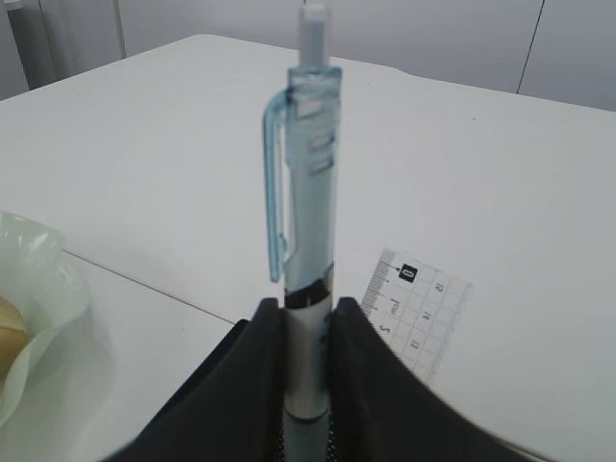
**Taking 97 cm as the threshold, is point [225, 233] beyond it from the camera?
1: Yes
2: No**
2: No

**Taking 49 cm as the threshold, is point [206, 253] beyond it from the camera?
1: No
2: Yes**
1: No

**Taking 49 cm as the threshold, is point [157, 292] beyond it from the camera?
1: Yes
2: No**
2: No

**Taking 46 cm as the threshold, is point [223, 77] beyond it from the camera?
1: Yes
2: No**
1: Yes

**Taking 20 cm as the threshold, is point [296, 199] beyond it from the camera?
1: Yes
2: No**
2: No

